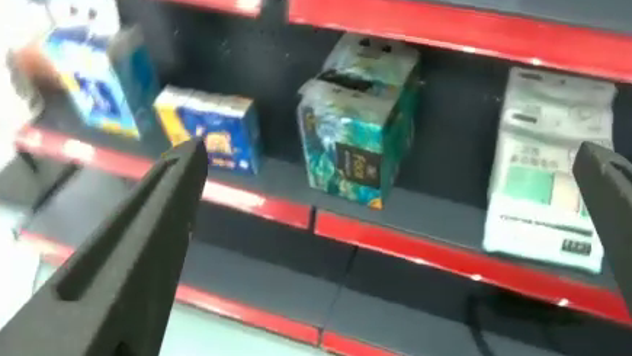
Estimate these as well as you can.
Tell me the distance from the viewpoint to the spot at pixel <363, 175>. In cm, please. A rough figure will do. It's 72cm away.
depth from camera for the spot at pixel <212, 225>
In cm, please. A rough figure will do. About 119cm from the camera.
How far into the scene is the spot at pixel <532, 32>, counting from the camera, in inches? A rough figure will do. Estimated at 17in.
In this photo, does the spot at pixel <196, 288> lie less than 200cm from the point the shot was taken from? yes
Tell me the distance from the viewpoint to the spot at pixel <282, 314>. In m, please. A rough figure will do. Close to 1.03m.
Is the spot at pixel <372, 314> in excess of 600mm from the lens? yes
